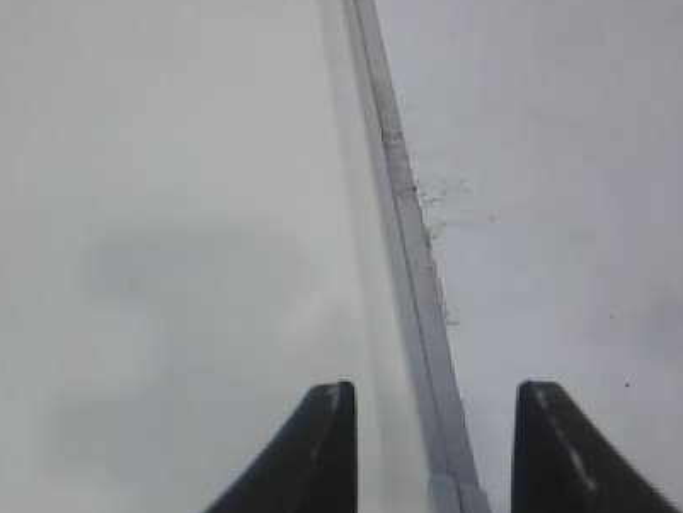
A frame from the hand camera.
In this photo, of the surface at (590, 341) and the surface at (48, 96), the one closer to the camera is the surface at (590, 341).
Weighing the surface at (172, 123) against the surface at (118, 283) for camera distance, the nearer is the surface at (118, 283).
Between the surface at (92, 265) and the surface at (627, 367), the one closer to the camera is the surface at (627, 367).
